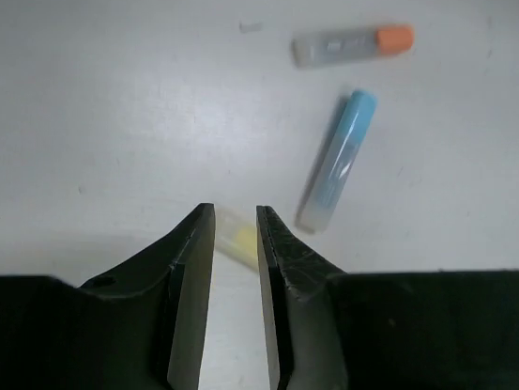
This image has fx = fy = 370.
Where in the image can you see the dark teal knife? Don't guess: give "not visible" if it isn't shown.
not visible
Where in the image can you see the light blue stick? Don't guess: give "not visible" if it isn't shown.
(x=337, y=162)
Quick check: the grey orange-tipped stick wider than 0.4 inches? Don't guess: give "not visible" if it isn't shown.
Yep.
